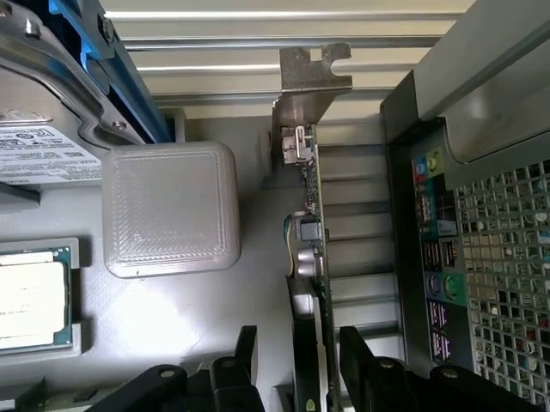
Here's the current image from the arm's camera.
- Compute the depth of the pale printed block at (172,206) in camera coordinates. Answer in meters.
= 0.069
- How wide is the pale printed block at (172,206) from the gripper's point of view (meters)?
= 0.028
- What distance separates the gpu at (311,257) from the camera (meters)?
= 0.135
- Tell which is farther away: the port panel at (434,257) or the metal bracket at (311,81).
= port panel
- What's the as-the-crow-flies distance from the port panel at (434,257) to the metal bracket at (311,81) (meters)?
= 0.146
